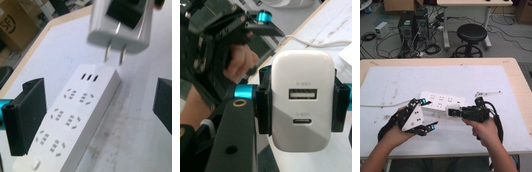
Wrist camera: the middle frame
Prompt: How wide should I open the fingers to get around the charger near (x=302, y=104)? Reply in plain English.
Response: About 33 mm across.

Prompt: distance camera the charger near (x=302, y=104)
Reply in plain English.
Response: It's 87 mm away.

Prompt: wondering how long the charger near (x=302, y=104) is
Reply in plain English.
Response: About 59 mm, I think.

